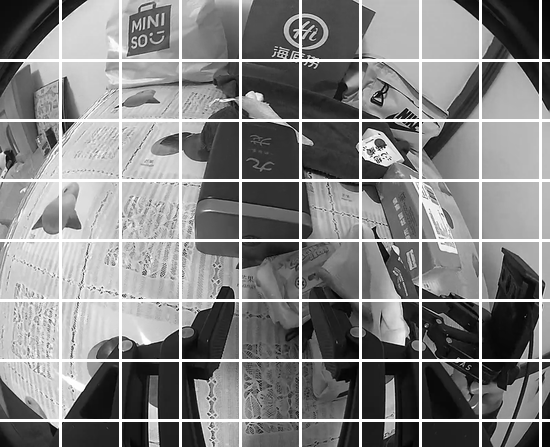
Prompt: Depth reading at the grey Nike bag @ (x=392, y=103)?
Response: About 363 mm

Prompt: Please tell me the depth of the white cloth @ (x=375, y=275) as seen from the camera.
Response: About 144 mm

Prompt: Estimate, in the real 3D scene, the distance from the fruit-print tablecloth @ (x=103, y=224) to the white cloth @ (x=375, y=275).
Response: About 238 mm

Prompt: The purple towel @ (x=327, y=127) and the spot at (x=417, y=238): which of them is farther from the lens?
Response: The purple towel @ (x=327, y=127)

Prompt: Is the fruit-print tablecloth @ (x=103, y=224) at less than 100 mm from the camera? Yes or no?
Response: No

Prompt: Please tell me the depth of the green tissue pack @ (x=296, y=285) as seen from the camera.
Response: About 153 mm

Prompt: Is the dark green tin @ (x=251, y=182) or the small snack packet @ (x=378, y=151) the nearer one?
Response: The dark green tin

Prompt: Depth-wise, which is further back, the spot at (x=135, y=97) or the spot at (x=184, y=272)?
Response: The spot at (x=135, y=97)

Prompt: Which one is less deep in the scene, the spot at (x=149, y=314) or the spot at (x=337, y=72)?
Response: The spot at (x=149, y=314)

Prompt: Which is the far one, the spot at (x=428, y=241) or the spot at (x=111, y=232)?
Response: The spot at (x=428, y=241)

